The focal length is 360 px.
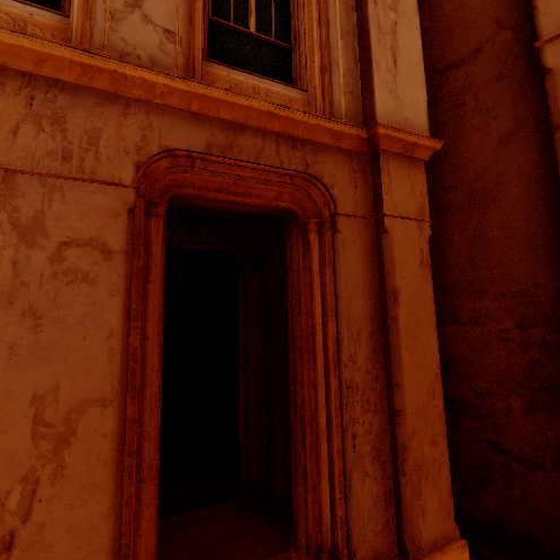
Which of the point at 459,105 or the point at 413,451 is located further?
the point at 459,105

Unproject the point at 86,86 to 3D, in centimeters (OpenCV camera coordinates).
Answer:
(-143, -145, 274)

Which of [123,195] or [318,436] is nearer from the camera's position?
[123,195]

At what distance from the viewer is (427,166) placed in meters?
5.01

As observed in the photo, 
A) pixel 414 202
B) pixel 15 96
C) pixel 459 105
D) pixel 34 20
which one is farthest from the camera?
pixel 459 105

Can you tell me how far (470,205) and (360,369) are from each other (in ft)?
9.23

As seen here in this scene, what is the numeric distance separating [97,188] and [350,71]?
9.63ft

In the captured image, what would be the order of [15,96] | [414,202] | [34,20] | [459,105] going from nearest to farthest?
[15,96]
[34,20]
[414,202]
[459,105]

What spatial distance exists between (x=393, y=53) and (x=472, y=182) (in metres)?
1.96

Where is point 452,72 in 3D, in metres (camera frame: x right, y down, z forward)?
(2.49, -2.98, 4.86)

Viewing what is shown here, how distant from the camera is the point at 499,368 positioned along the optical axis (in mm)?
4273

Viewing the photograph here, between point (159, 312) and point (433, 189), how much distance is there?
4036 millimetres

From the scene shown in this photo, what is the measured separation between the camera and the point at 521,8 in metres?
4.33

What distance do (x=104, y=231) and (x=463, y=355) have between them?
4.32 metres

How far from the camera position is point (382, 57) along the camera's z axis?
12.5 ft

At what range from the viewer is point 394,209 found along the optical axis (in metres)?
3.70

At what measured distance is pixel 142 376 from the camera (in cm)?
287

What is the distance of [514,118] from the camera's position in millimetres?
4312

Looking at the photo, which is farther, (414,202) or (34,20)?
(414,202)

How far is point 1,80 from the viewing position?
2.55m

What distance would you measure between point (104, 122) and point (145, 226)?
0.83 meters

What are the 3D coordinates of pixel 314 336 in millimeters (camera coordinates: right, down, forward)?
(349, 544, 3498)

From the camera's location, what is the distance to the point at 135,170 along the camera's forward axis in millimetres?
2836
